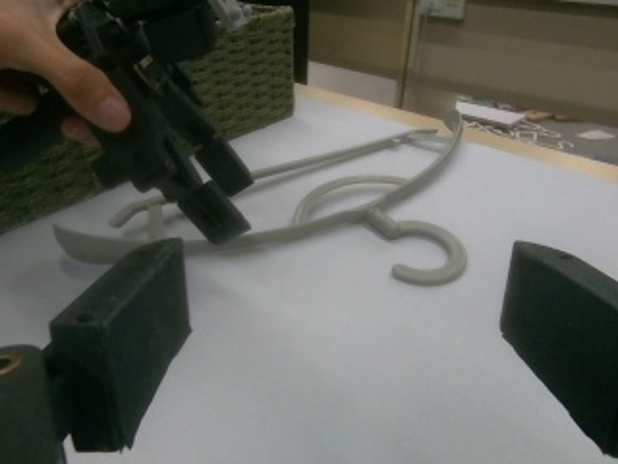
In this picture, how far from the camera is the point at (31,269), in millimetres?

roughly 289 mm

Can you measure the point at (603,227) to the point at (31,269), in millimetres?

roughly 430 mm

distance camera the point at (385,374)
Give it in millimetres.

roughly 222 mm

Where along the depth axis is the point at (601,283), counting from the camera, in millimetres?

roughly 81 mm

